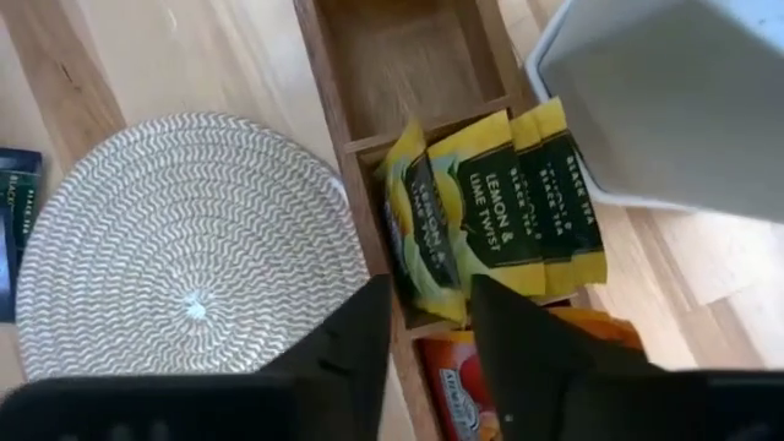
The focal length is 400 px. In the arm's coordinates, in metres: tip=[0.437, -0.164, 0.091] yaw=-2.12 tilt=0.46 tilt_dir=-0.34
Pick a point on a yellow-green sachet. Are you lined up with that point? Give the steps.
Yellow-green sachet: at (412, 207)
Spot straight below the gripper: (440, 283)
Error right in the picture: about -0.009 m
Error up in the picture: about 0.027 m
Picture right, in the arm's axes = (cos(yaw), sin(yaw)) = (cos(-2.12), sin(-2.12)) = (-0.522, -0.853)
Picture up, in the arm's axes = (-sin(yaw), cos(yaw)) = (0.853, -0.522)
Move = error right * picture right + error up * picture up = -0.009 * (-0.522, -0.853) + 0.027 * (0.853, -0.522) = (0.028, -0.006) m
Goal = tip + move = (0.437, -0.164) + (0.028, -0.006) = (0.465, -0.170) m
Distance to move = sqrt(0.028^2 + (-0.006)^2) = 0.029 m
Lined up (within 0.02 m)? 0.029 >= 0.02, so no
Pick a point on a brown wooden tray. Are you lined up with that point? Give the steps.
Brown wooden tray: at (412, 56)
Spot straight below the gripper: (440, 283)
Error right in the picture: about -0.012 m
Error up in the picture: about 0.106 m
Picture right, in the arm's axes = (cos(yaw), sin(yaw)) = (cos(-2.12), sin(-2.12)) = (-0.522, -0.853)
Picture up, in the arm's axes = (-sin(yaw), cos(yaw)) = (0.853, -0.522)
Move = error right * picture right + error up * picture up = -0.012 * (-0.522, -0.853) + 0.106 * (0.853, -0.522) = (0.097, -0.045) m
Goal = tip + move = (0.437, -0.164) + (0.097, -0.045) = (0.534, -0.209) m
Distance to move = sqrt(0.097^2 + (-0.045)^2) = 0.107 m
Lined up (within 0.02 m)? 0.107 >= 0.02, so no
